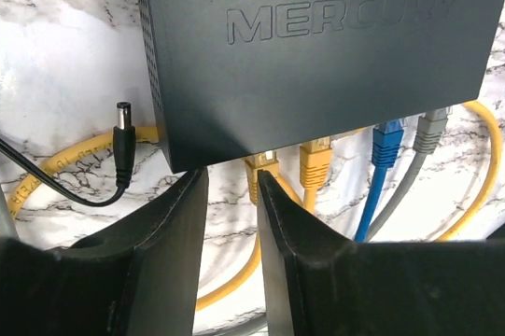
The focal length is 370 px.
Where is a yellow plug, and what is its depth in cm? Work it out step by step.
Position in the image: (315, 152)
Edges: (300, 174), (327, 174)
Size in the image = 327 - 300 = 27 px
True size ≈ 1.3 cm
Distance = focal length × true size / size in the image = 370 × 1.3 / 27 = 17.8 cm
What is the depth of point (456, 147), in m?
0.246
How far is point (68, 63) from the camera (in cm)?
13.2
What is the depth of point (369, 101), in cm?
15.6
